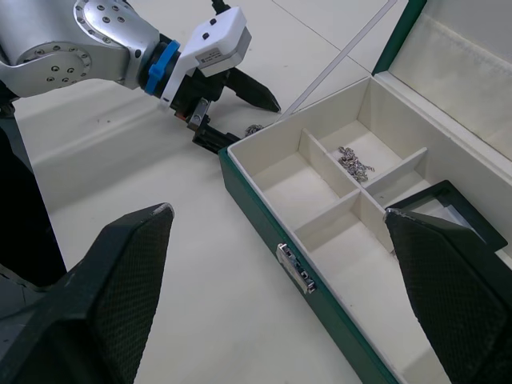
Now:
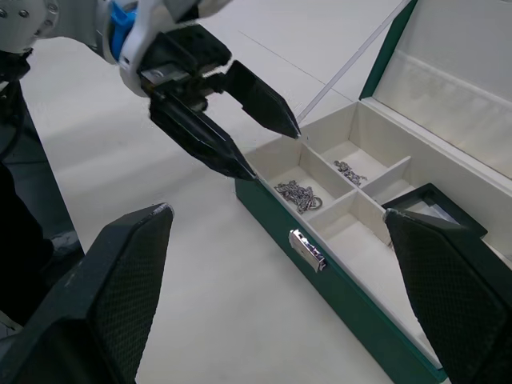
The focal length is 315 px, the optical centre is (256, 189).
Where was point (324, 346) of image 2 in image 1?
[310, 366]
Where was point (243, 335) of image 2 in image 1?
[224, 350]
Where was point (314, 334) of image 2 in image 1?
[300, 352]
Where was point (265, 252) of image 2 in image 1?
[253, 255]
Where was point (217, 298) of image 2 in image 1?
[198, 307]
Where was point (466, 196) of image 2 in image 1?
[487, 200]
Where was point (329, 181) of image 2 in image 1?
[330, 174]
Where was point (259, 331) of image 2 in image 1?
[241, 346]
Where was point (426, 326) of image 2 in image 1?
on the gripper
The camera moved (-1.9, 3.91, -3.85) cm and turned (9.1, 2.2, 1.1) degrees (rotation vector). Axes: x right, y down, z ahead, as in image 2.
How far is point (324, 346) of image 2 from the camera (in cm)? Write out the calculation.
In image 1: (310, 366)
Lens distortion: small
Corrected for the turn = (310, 366) rotated by (-9.1, -2.2, -1.1) degrees = (307, 436)
Shift in y = 436 − 346 = 90 px
Pixels from centre = 436 − 189 = 247 px
Depth = (focal length × move down − pixels from centre × move ahead) / shift = (315 × 3.91 − 247 × (-3.85)) / 90 = (1231.65 − (-950.95)) / 90 = 2182.6 / 90 = 24.3 cm
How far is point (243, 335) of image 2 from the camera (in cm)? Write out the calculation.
In image 1: (224, 350)
Lens distortion: small
Corrected for the turn = (224, 350) rotated by (-9.1, -2.2, -1.1) degrees = (212, 421)
Shift in y = 421 − 335 = 86 px
Pixels from centre = 421 − 189 = 232 px
Depth = (focal length × move down − pixels from centre × move ahead) / shift = (315 × 3.91 − 232 × (-3.85)) / 86 = (1231.65 − (-893.2)) / 86 = 2124.85 / 86 = 24.7 cm
